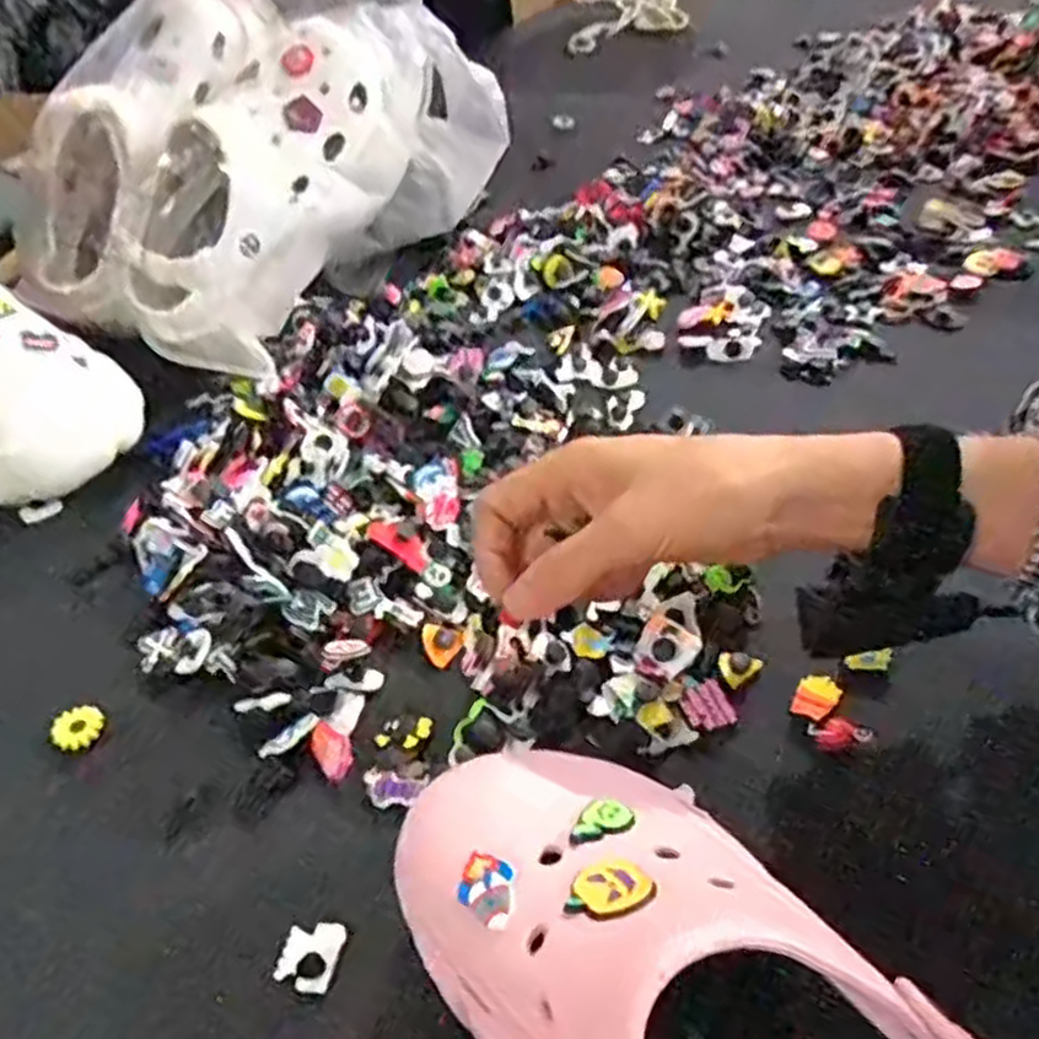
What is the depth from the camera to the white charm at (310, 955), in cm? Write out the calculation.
Edges: (329, 921), (300, 996)
Actual span across the line of sight: about 3.3 cm
Apparent span = sqrt((329 - 300)^2 + (996 - 921)^2) = 80 px
Focal length: about 870 px
Depth = focal length * actual span / apparent span = 870 * 3.3 / 80 = 35.9 cm
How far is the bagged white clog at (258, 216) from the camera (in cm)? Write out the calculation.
Edges: (374, 30), (153, 353)
Actual span across the line of sight: about 28.5 cm
Apparent span = sqrt((374 - 153)^2 + (353 - 30)^2) = 391 px
Depth = focal length * actual span / apparent span = 870 * 28.5 / 391 = 63.4 cm
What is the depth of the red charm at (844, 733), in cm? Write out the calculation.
Edges: (815, 748), (870, 730)
Actual span across the line of sight: about 2.7 cm
Apparent span = sqrt((870 - 815)^2 + (748 - 730)^2) = 58 px
Depth = focal length * actual span / apparent span = 870 * 2.7 / 58 = 40.5 cm
